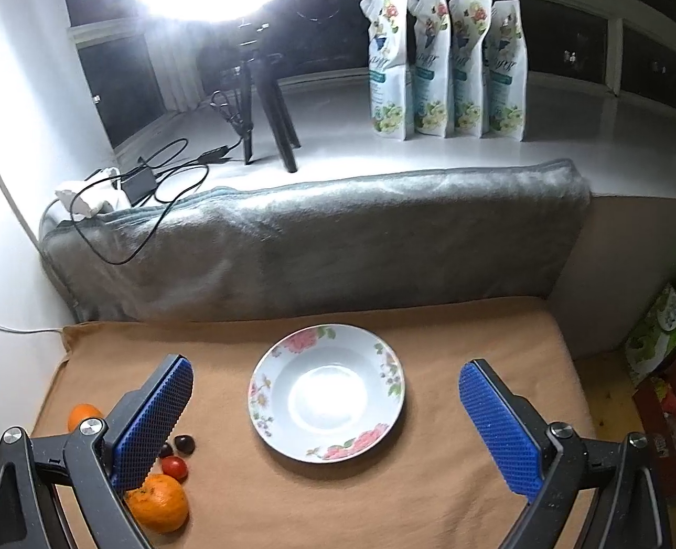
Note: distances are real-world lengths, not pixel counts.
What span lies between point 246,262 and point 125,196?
0.226m

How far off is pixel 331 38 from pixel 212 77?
0.429 m

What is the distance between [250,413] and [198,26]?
3.675 ft

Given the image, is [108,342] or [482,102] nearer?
[482,102]

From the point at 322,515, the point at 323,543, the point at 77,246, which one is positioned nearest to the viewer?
the point at 323,543

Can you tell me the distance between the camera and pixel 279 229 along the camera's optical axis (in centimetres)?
34.6

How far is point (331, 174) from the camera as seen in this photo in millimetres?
386

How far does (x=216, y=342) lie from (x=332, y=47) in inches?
33.99

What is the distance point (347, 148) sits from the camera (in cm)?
44.0

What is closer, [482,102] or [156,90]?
[482,102]

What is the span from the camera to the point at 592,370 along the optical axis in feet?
1.840

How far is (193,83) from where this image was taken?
34.40 inches

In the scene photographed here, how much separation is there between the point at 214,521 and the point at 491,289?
45.5cm

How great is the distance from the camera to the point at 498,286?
0.405 meters

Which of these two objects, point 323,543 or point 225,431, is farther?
point 225,431

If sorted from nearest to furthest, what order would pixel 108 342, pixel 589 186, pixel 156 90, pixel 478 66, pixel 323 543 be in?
1. pixel 323 543
2. pixel 589 186
3. pixel 478 66
4. pixel 108 342
5. pixel 156 90

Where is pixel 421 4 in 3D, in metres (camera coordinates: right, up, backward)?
(0.126, 0.384, -0.333)

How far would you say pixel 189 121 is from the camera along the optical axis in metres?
0.753

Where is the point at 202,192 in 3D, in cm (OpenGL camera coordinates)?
(-16.6, 10.0, -36.5)

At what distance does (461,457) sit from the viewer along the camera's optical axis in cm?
29.6

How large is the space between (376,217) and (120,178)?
38.2 cm

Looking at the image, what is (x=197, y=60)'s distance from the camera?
2.781 ft

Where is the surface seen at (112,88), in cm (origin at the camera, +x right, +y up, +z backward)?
(-58.9, 49.0, -59.5)
